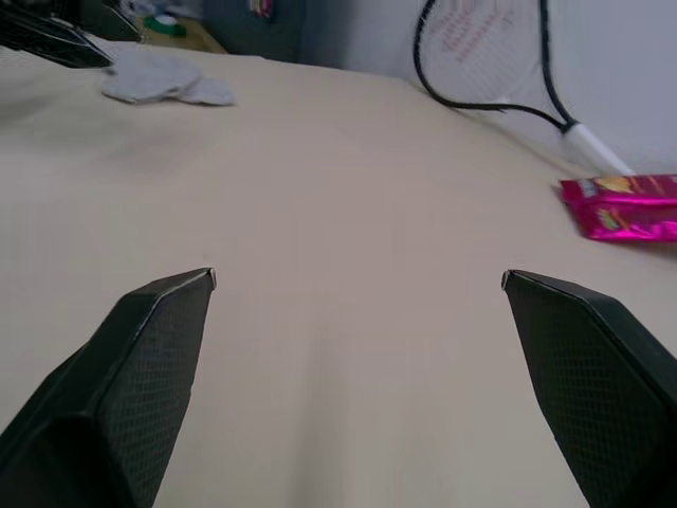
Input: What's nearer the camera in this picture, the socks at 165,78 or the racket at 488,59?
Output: socks
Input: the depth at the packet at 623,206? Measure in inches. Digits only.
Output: 18.3
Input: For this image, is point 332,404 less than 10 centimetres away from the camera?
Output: No
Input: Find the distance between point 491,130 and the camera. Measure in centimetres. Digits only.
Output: 71.3
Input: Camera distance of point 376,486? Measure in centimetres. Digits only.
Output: 16.9
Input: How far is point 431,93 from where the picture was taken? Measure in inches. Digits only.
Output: 31.4
